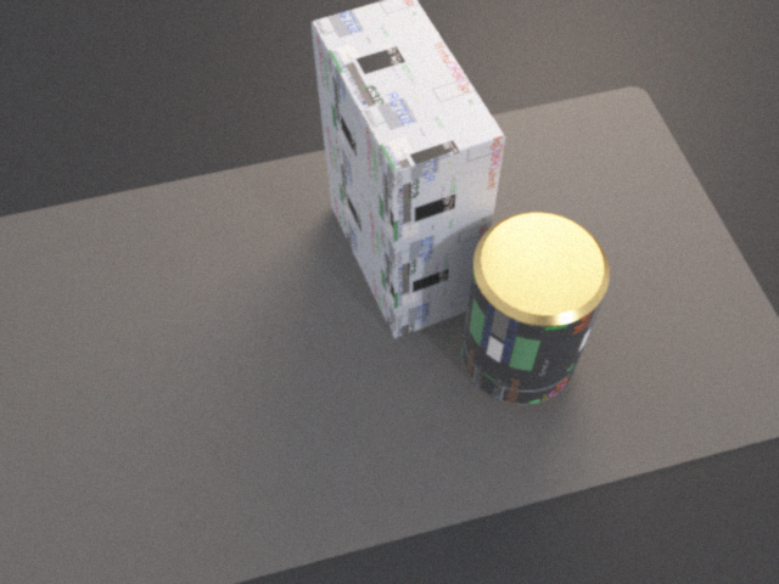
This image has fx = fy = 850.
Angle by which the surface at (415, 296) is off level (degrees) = 90
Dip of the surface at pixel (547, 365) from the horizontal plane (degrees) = 90
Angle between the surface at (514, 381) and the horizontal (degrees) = 90
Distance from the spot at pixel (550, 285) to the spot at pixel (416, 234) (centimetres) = 7.8
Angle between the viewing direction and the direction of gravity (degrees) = 31
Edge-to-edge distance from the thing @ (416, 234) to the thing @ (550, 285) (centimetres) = 0.6
